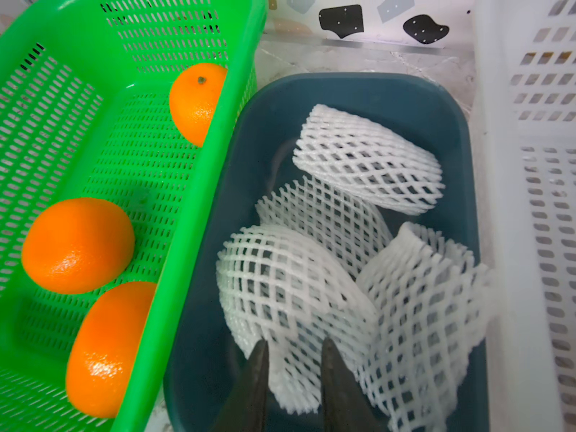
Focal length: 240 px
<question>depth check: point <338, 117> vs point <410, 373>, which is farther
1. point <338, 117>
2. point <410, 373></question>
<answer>1. point <338, 117></answer>
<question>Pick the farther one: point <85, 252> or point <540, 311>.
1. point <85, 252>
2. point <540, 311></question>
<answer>1. point <85, 252></answer>
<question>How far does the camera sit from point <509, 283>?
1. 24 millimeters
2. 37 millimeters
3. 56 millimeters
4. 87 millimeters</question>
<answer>4. 87 millimeters</answer>
